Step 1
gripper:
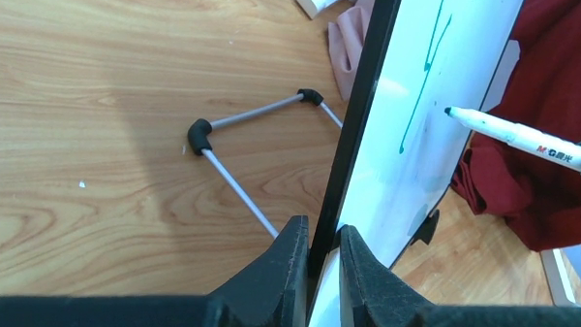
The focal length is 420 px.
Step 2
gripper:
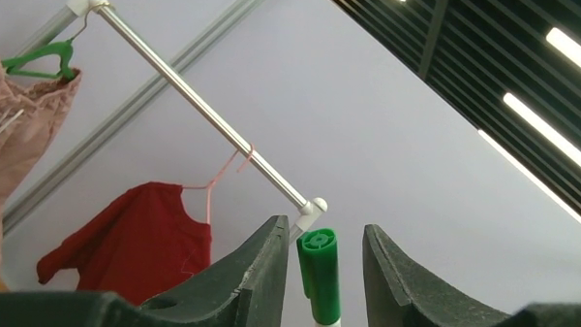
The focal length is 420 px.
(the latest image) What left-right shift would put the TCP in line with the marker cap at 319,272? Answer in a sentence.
The left/right gap between the gripper fingers and the marker cap at 319,272 measures 0.1 cm left.
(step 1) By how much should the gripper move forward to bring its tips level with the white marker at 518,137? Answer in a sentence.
Projected onto the approach axis, the distance from the fingertips to the white marker at 518,137 comes to 4.5 cm.
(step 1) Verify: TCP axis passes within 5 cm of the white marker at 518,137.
No
